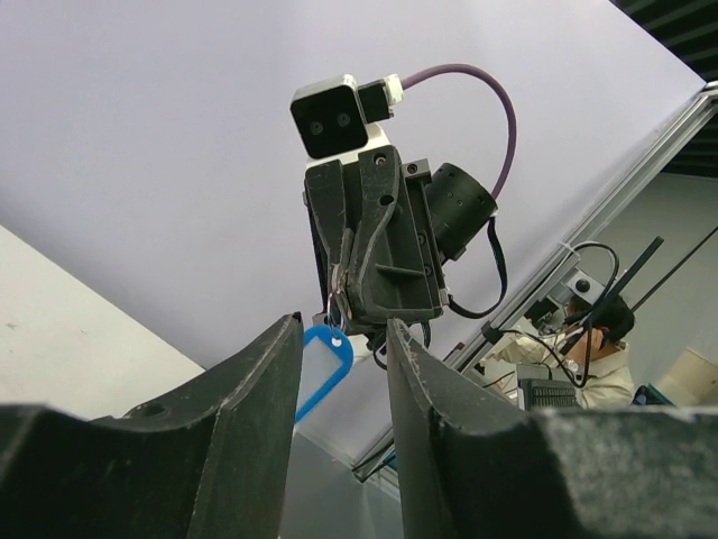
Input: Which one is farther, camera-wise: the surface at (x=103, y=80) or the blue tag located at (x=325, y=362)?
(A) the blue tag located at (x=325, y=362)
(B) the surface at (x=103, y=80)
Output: (B)
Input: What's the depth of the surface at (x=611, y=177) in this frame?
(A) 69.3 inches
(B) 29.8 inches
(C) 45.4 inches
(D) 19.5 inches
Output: (B)
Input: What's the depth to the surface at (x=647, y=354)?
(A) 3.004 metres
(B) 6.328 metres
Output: (A)
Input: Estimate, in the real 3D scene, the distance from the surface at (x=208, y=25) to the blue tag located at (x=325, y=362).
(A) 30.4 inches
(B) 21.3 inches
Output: (A)
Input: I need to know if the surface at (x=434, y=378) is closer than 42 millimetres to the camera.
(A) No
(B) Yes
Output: (A)
